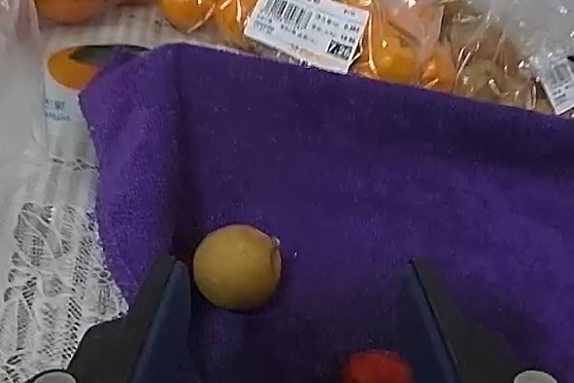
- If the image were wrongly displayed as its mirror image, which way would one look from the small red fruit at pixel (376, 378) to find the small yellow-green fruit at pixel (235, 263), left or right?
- Right
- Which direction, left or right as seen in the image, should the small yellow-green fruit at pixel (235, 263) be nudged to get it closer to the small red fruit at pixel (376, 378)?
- Right
